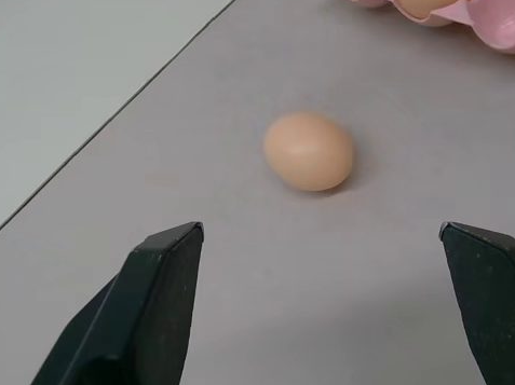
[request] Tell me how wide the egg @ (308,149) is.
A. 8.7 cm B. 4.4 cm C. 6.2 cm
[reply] B
